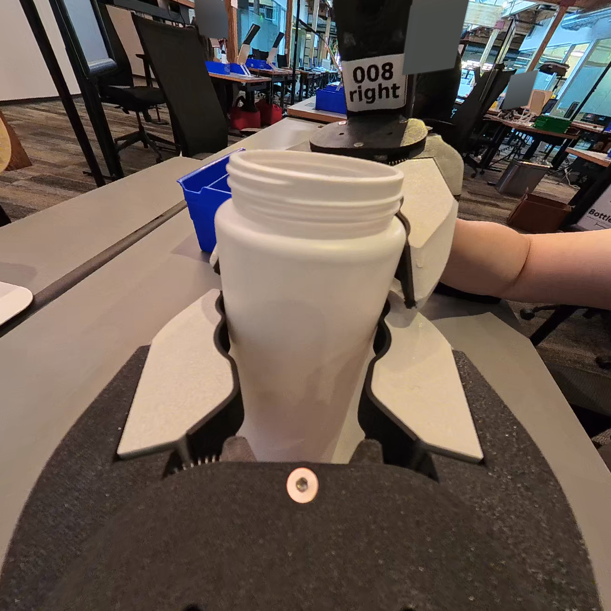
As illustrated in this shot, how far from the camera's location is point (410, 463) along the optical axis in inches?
2.54

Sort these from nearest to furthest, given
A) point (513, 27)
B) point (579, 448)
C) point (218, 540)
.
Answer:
1. point (218, 540)
2. point (579, 448)
3. point (513, 27)

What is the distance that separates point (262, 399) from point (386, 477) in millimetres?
77

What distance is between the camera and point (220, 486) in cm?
4.9

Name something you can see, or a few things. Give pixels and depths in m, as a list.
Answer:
- white bottle [307, 297]: 0.083 m
- grey table [99, 297]: 0.296 m

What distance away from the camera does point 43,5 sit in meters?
3.233

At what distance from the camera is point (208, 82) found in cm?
125.1

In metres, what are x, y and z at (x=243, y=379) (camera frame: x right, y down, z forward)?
(-0.029, 0.035, 0.120)

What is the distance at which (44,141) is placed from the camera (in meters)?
2.628

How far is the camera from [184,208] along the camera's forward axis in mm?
491

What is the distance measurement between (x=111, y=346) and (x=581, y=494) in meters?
0.440

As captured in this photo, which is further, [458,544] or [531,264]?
[531,264]

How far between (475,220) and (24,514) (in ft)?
10.884

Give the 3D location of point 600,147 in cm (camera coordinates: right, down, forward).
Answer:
(426.2, -228.2, 371.0)

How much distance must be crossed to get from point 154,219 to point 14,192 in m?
2.362

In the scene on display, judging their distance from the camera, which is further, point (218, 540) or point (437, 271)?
point (437, 271)

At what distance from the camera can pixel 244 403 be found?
13.0 cm

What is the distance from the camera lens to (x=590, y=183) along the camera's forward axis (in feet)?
8.893
